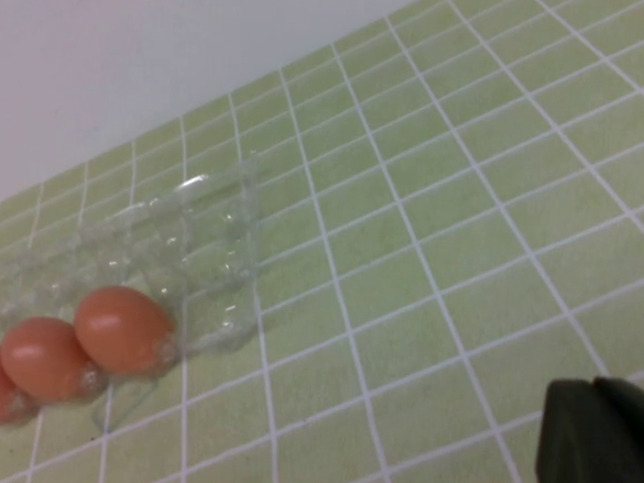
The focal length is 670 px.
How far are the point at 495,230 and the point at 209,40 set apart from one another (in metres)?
0.313

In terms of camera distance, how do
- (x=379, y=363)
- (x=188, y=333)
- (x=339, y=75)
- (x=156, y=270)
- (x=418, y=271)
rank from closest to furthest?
(x=379, y=363)
(x=418, y=271)
(x=188, y=333)
(x=156, y=270)
(x=339, y=75)

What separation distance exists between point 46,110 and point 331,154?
0.270m

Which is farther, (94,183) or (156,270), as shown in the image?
(94,183)

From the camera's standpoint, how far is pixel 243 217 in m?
0.440

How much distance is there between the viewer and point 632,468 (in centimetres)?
8.6

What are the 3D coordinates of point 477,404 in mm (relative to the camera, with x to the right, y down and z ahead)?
(65, 68, 279)

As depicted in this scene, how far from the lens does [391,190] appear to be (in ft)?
1.300

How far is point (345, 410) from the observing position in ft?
0.997

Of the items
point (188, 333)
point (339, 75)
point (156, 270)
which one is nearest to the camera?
point (188, 333)

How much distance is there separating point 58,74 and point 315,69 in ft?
0.680

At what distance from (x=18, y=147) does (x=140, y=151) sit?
0.110 metres

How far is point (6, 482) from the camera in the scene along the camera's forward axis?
0.365 meters

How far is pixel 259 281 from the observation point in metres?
0.390

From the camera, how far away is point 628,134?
1.139 feet

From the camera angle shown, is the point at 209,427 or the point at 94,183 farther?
the point at 94,183

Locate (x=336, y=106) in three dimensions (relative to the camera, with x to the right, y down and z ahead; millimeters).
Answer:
(10, -99, 487)

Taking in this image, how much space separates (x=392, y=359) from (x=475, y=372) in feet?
0.133

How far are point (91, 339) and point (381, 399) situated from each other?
153 millimetres

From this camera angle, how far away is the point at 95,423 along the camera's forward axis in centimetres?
36.7

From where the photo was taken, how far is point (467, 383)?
28.7 cm

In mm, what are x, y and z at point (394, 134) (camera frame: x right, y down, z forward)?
(47, -69, 433)

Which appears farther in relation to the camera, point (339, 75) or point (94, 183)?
point (94, 183)
